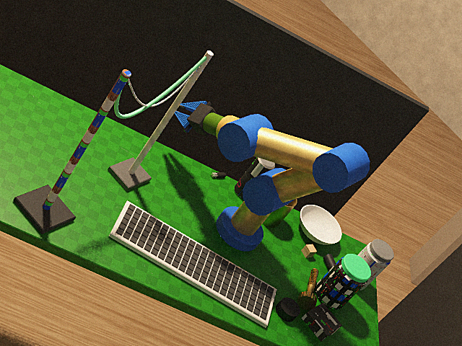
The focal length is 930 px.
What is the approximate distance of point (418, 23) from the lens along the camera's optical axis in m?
5.151

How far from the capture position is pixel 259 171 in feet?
8.045

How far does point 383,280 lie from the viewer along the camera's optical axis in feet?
12.955

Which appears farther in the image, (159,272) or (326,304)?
(326,304)

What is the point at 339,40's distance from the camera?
5240 millimetres

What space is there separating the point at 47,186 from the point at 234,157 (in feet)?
1.450

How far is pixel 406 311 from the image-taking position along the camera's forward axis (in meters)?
2.764

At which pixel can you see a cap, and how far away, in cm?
[287, 309], 227.8 cm

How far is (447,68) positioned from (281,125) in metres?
2.515

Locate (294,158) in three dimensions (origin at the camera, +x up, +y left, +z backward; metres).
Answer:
(0.033, -0.147, -2.169)

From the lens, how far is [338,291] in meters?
2.355

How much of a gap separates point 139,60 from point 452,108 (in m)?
2.833

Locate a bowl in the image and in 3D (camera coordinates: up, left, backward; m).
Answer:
(320, 225), at (-0.146, -0.249, -2.608)

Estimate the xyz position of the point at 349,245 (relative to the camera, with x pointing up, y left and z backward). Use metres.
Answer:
(-0.204, -0.332, -2.625)

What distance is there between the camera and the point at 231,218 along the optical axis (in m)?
2.382

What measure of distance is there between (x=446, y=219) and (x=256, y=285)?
2.452 m

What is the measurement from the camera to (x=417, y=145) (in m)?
4.883

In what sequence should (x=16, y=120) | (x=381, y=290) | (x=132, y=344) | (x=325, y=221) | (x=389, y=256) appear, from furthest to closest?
(x=381, y=290)
(x=132, y=344)
(x=325, y=221)
(x=389, y=256)
(x=16, y=120)

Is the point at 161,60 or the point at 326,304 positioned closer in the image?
the point at 326,304
